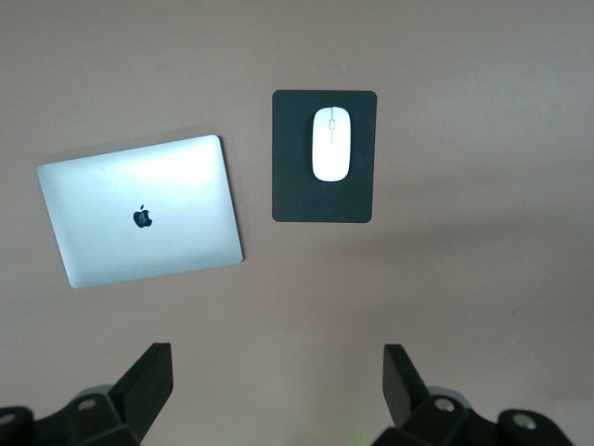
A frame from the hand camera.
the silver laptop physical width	0.212 m
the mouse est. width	0.059 m
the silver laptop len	0.306 m
